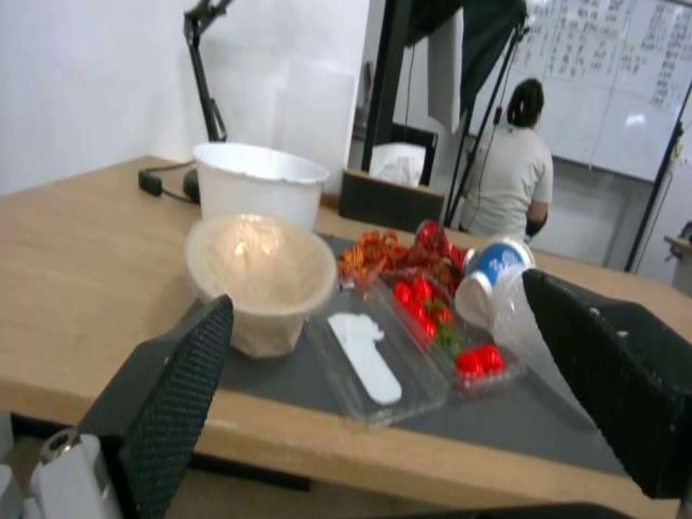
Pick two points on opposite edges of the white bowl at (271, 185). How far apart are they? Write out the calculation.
Physical size ≈ 18.0 cm
Opposite edges: (198, 178), (320, 190)
Size in the image = √((320 - 198)² + (190 - 178)²) = 123 px
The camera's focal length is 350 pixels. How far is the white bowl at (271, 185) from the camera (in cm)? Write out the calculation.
Distance from the camera = focal length · physical size / size in the image = 350 · 18.0 / 123 = 51.2 cm
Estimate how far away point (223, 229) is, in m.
0.397
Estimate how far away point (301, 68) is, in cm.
74.1
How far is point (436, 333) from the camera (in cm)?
39.8
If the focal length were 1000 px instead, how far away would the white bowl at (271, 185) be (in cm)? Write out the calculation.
Distance from the camera = focal length · physical size / size in the image = 1000 · 18.0 / 123 = 146.3 cm
